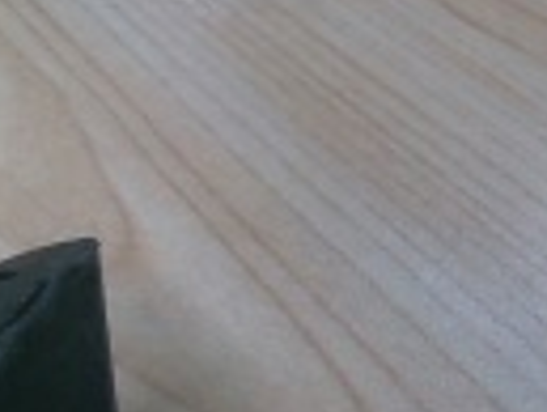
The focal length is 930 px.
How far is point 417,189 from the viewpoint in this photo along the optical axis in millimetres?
115

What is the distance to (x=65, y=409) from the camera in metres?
0.078

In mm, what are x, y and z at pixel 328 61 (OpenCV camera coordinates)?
(8, -20, 126)

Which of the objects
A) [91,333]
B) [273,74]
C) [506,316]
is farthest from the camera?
[273,74]

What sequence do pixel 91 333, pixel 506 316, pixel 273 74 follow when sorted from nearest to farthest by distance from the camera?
pixel 91 333, pixel 506 316, pixel 273 74

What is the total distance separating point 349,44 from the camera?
0.127 meters

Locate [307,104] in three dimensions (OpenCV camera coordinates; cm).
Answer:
(0.5, -1.3, 12.3)

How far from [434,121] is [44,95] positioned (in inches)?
2.06

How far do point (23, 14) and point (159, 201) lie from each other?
3.8cm

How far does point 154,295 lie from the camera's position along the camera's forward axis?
112mm

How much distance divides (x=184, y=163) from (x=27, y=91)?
0.025 m

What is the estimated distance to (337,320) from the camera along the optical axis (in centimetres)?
10.7

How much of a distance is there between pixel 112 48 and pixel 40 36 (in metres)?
0.011

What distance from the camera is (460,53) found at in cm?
12.4

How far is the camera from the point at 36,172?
123 mm

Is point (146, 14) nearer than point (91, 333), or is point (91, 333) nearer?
point (91, 333)

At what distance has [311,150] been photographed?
11.9cm

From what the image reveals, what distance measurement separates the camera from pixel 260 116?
12.3cm

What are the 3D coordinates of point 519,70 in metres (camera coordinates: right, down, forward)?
(0.033, -0.018, 0.122)

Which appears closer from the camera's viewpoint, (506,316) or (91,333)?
(91,333)

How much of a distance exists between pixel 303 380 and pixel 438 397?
15mm

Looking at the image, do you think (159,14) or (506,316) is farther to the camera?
(159,14)

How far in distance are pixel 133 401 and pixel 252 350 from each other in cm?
1.4
